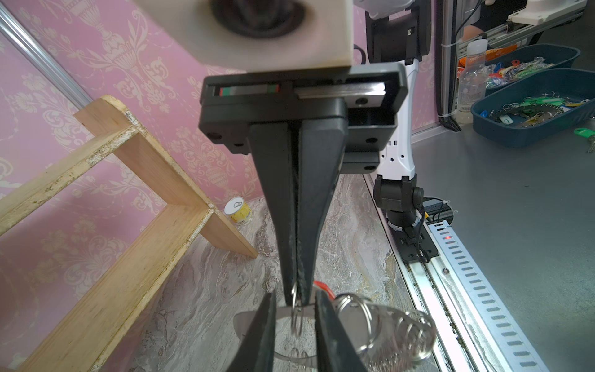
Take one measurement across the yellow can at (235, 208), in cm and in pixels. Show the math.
Actual size: about 9.2 cm
Opposite edges: (230, 200), (246, 222)
Size in pixels = sqrt((246 - 230)^2 + (222 - 200)^2) = 27 px
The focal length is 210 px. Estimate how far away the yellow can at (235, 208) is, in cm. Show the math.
Distance from the camera = focal length * actual size / size in pixels = 210 * 9.2 / 27 = 71.6 cm
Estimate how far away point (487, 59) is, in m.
0.704
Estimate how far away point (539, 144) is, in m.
0.494
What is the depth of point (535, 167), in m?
0.463
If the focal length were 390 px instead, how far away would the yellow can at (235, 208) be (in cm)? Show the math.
Distance from the camera = focal length * actual size / size in pixels = 390 * 9.2 / 27 = 132.9 cm
